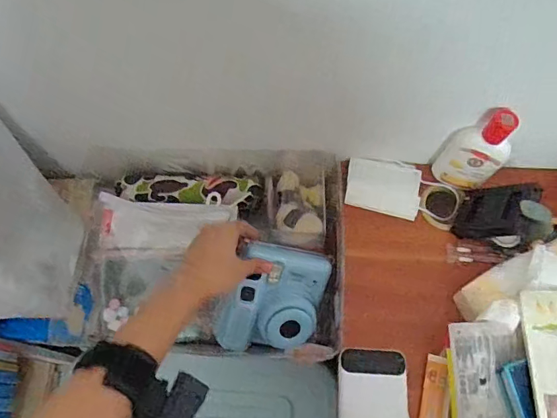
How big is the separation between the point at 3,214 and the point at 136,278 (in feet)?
0.482

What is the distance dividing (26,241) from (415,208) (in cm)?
43.4

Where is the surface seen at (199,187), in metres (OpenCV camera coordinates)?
(-0.098, -0.026, 0.568)

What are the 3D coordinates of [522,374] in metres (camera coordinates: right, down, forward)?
(0.226, 0.153, 0.426)

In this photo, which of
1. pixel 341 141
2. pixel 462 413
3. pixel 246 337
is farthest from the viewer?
pixel 341 141

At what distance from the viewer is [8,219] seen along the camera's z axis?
474 millimetres

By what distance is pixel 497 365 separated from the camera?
44.6cm

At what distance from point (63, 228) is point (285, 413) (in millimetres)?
336

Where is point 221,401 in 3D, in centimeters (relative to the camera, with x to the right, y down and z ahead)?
(-6.8, 22.9, 54.7)

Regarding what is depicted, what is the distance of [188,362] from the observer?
54.1 cm

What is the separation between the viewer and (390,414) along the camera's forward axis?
1.409 feet

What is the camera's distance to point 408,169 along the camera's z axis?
1.789 ft

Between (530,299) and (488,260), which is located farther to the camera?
(488,260)

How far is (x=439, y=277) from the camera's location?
1.685ft

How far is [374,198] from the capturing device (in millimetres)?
536

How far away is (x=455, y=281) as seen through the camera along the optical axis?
50.9cm

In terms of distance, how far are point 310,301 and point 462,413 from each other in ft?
0.597

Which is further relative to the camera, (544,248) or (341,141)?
(341,141)

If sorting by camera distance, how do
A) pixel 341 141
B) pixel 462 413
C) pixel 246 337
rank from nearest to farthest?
pixel 462 413 < pixel 246 337 < pixel 341 141

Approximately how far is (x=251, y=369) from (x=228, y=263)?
178 mm

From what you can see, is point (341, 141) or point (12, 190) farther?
point (341, 141)

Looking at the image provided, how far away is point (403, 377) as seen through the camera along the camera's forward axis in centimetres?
44.4

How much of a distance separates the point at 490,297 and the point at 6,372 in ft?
1.707
